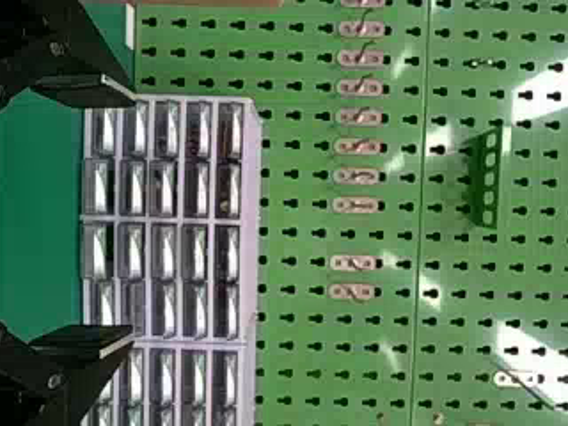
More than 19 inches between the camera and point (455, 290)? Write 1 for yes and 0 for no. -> 1
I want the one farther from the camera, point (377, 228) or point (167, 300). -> point (377, 228)
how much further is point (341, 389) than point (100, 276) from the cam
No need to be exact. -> 8 inches
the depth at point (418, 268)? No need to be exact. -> 30 inches
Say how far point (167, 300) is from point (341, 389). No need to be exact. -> 17 inches
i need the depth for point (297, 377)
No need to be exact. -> 31 inches
